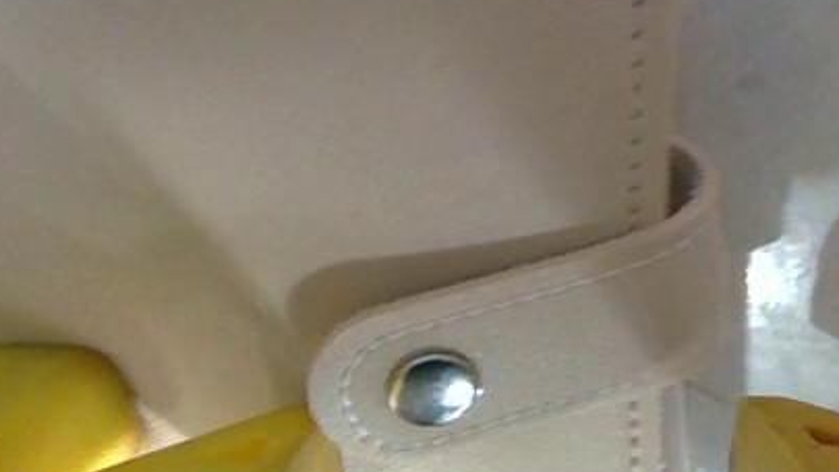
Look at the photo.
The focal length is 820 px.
- Would a robot that believes the silver snap button seen at (434, 386) is further left than the beige wallet in this view be mistaken?
- yes
- The beige wallet lands on which side, right or left, if the image is flipped top-to-bottom?
- left
